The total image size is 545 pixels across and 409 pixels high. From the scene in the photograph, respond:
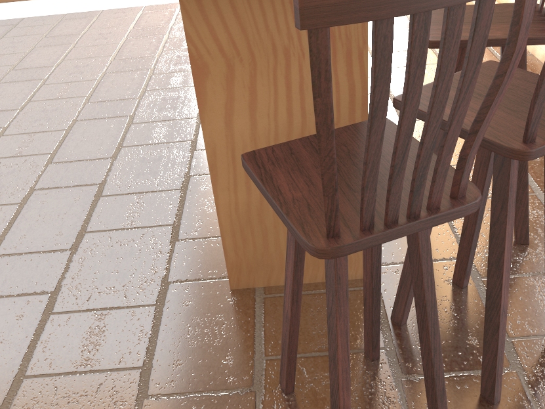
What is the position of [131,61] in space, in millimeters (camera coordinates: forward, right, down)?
(4566, -1109, -1125)

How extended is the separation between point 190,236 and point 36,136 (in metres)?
1.59

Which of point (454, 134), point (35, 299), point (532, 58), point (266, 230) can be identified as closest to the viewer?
point (454, 134)

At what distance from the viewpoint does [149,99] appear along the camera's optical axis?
3898mm

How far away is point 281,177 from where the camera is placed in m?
1.27

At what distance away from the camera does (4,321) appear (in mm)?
2233

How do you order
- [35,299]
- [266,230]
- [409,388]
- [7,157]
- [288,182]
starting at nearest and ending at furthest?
1. [288,182]
2. [409,388]
3. [266,230]
4. [35,299]
5. [7,157]

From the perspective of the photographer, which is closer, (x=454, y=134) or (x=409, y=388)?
(x=454, y=134)

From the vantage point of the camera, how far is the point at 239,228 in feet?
6.87

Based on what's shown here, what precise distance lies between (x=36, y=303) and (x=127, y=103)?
190cm

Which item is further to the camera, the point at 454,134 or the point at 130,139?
the point at 130,139

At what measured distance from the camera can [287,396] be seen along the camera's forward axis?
1.82 m

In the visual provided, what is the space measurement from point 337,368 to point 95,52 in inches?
165

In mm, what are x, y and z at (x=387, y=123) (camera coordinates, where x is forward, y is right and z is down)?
(1435, 284, -200)

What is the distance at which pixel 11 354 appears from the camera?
2086 mm

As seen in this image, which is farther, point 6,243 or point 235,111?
point 6,243

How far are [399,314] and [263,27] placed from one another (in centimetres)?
105

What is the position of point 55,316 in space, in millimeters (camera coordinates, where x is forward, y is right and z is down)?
(2226, -825, 426)

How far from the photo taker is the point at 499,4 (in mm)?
2140

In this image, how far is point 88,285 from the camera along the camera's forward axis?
2357 mm

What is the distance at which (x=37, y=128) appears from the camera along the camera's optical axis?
145 inches

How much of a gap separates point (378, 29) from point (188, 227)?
1.93m

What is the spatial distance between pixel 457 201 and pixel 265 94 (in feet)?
2.78
